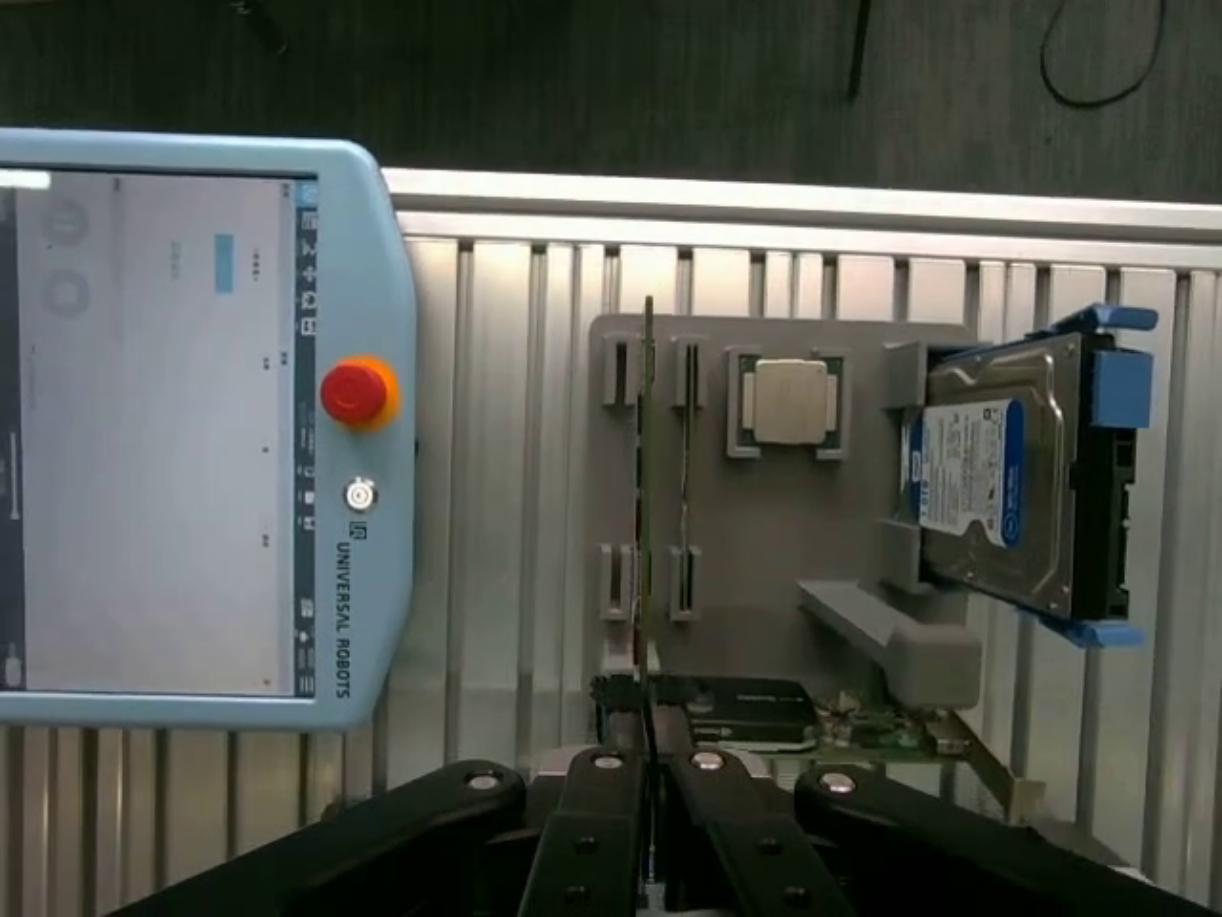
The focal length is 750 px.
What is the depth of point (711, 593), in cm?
40.7
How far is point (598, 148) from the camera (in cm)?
124.9
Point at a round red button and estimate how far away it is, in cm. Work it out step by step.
Location: (354, 392)
Endpoints: (321, 393), (388, 393)
Span in the image = 388 − 321 = 67 px
Actual span ≈ 3.0 cm
Distance from the camera = focal length × actual span ÷ span in the image = 750 × 3.0 ÷ 67 = 33.6 cm
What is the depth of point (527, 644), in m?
0.414
